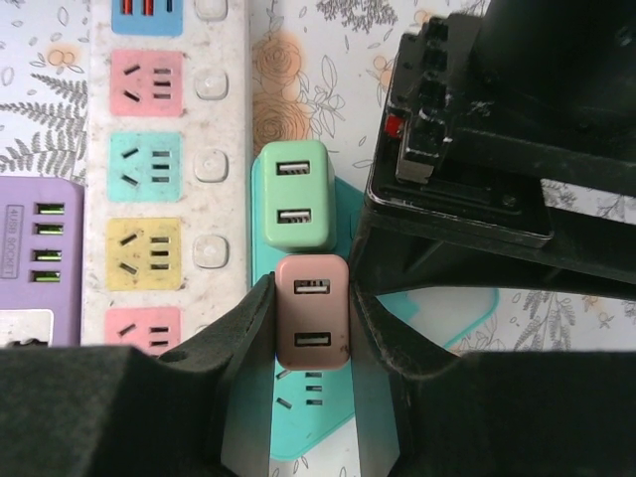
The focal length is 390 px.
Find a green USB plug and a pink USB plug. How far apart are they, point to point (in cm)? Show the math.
Green USB plug: pixel (293, 196), depth ~ 13.8 cm
Pink USB plug: pixel (313, 309), depth ~ 13.4 cm
Offset in the image plane ~ 4.0 cm
Depth offset = 13.8 - 13.4 = 0.4 cm
Distance = sqrt(offset in the image plane**2 + depth offset**2) = sqrt(4.0**2 + 0.4**2) = 4.0 cm
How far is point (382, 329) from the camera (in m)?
0.093
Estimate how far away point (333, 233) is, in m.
0.148
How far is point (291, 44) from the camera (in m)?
0.233
